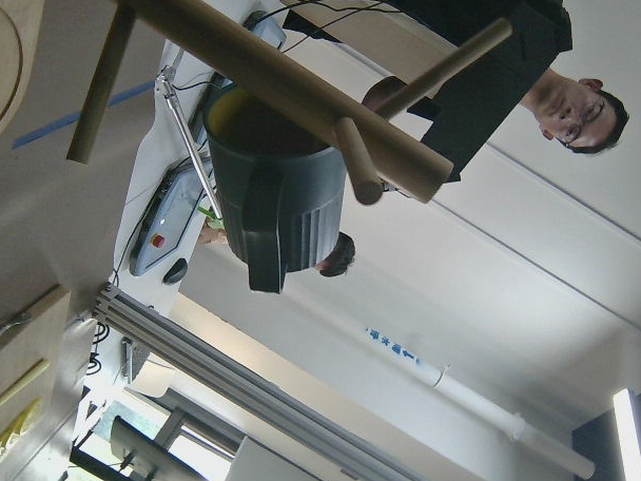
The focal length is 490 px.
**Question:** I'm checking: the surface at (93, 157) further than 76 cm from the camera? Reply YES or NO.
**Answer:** NO

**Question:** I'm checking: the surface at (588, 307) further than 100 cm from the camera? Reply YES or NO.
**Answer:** YES

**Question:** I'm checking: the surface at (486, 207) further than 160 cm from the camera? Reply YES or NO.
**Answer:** YES

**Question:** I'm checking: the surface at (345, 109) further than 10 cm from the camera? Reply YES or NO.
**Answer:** YES

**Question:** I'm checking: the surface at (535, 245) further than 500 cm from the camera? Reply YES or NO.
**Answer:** NO

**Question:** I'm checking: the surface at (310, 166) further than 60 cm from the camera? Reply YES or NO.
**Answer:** NO

